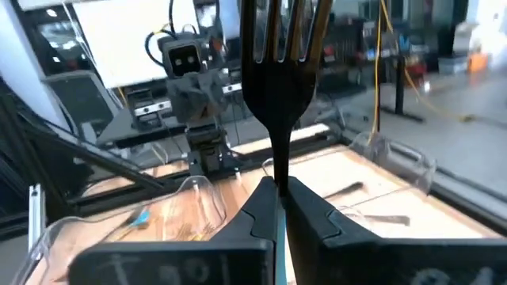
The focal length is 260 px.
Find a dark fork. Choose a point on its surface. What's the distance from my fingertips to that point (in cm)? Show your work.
Where the fingertips would meet: at (283, 185), depth ≈ 10.9 cm
Dark fork: at (279, 80), depth ≈ 9.7 cm
Ahead = object depth − fingertip depth = 9.7 − 10.9 = -1.2 cm
Right of the fingertips ≈ -0.3 cm
Down from the fingertips ≈ -4.2 cm
Distance = √(ahead² + right² + down²) = √((-1.2)² + (-0.3)² + (-4.2)²) = 4.4 cm
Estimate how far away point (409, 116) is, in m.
3.114
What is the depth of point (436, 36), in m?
4.174
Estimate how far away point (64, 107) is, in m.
1.927
